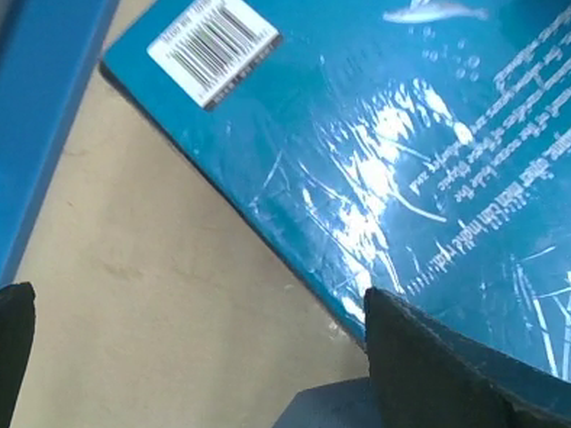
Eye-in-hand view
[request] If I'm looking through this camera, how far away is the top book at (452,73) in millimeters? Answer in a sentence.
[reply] It's 168 millimeters away.
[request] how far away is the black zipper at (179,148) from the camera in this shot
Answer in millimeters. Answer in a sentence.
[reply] I can't tell, because I don't see any black zipper.
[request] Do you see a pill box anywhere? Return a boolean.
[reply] false
